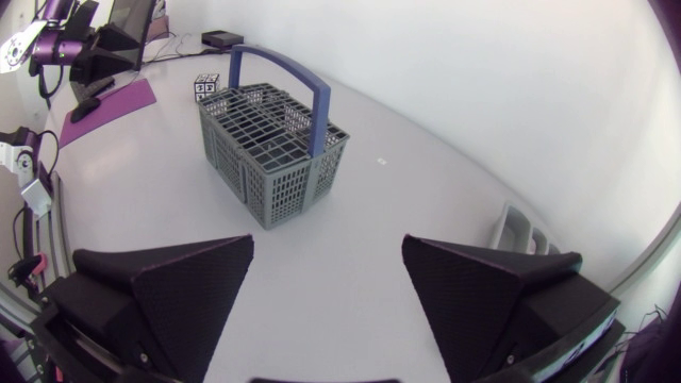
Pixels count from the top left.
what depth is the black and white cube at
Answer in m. 0.529 metres
